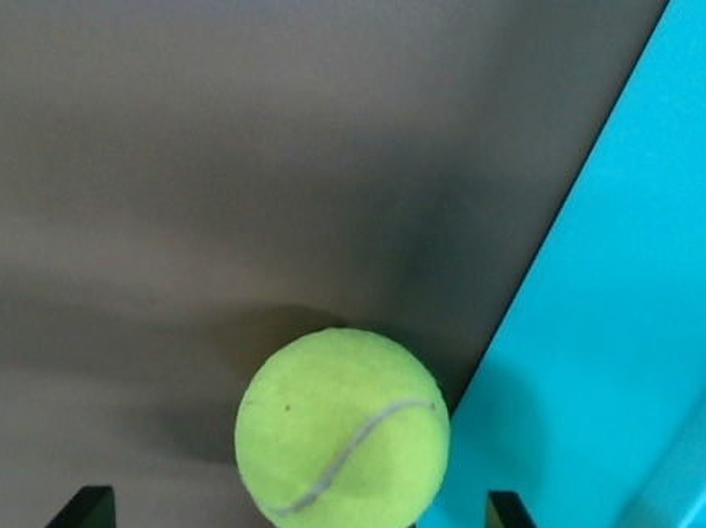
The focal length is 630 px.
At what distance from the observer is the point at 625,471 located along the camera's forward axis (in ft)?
0.561

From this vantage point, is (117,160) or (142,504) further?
(142,504)

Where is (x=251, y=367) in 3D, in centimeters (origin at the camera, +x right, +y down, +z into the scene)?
(-3.4, 3.5, 21.2)

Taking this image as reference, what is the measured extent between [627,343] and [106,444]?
6.56 inches

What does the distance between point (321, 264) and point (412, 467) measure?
0.069m

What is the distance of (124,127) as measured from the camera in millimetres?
166

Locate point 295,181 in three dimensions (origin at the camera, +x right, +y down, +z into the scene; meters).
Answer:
(-0.017, -0.025, 0.189)

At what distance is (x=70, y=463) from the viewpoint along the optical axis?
0.670ft

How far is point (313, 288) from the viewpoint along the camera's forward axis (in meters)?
0.206

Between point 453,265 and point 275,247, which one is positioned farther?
point 453,265

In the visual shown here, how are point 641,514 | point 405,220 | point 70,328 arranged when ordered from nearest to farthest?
1. point 641,514
2. point 70,328
3. point 405,220

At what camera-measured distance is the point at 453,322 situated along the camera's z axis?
232 millimetres

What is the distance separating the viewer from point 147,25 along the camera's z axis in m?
0.158

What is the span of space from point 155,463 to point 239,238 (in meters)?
0.088

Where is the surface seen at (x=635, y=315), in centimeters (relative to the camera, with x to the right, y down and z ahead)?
(8.2, 1.5, 18.2)

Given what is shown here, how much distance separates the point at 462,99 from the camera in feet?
0.640

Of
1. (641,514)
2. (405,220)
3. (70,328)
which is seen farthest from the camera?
(405,220)

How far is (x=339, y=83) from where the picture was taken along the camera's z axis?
180 millimetres

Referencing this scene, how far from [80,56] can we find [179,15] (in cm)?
2.7

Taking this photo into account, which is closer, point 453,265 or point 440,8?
point 440,8

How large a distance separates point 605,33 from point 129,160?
0.152 metres

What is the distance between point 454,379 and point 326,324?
62mm

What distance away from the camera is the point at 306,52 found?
17.4cm
